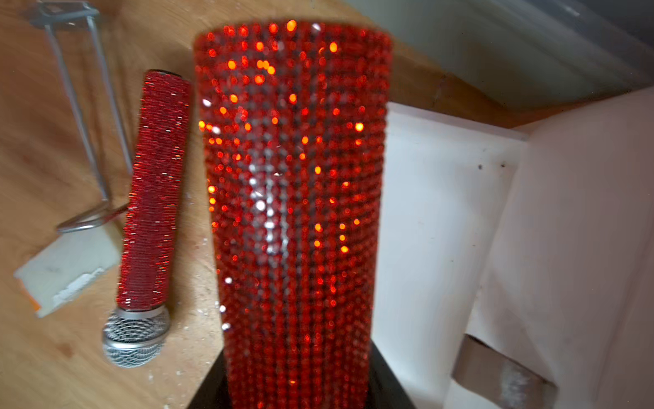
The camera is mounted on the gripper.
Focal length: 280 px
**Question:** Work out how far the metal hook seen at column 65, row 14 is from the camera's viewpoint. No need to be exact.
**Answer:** ~211 millimetres

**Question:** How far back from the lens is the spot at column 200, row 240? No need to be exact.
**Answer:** ~258 millimetres

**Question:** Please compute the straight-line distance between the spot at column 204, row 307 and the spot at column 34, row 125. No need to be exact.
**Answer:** ~238 millimetres

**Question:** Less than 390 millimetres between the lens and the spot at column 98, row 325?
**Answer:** Yes

